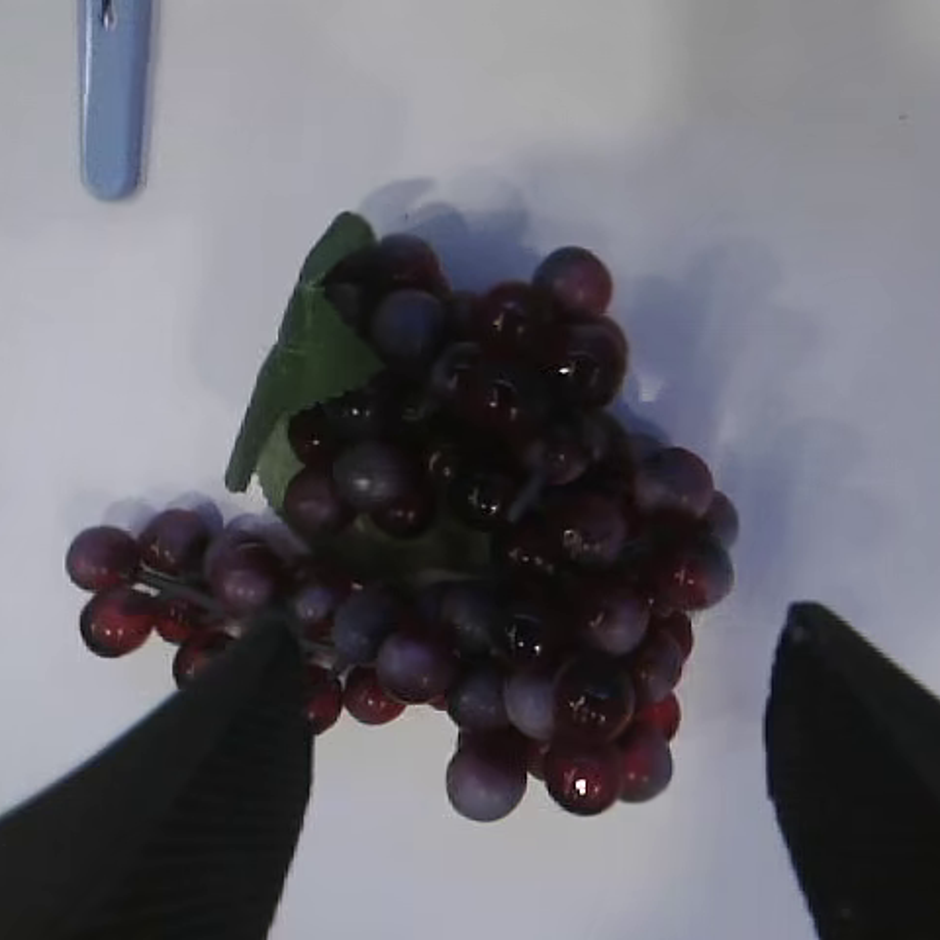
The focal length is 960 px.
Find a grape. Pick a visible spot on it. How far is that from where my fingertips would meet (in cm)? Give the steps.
Where the fingertips would meet: pixel (533, 634), depth ~ 12.1 cm
Grape: pixel (100, 559), depth ~ 26.1 cm
Ahead = object depth - fingertip depth = 26.1 - 12.1 = 14.0 cm
Right of the fingertips ~ -11.8 cm
Down from the fingertips ~ 0.9 cm
Total distance = sqrt(ahead**2 + right**2 + down**2) = sqrt(14.0**2 + (-11.8)**2 + 0.9**2) = 18.3 cm
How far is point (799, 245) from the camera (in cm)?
26.0
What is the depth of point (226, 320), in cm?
27.6
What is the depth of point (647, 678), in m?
0.223
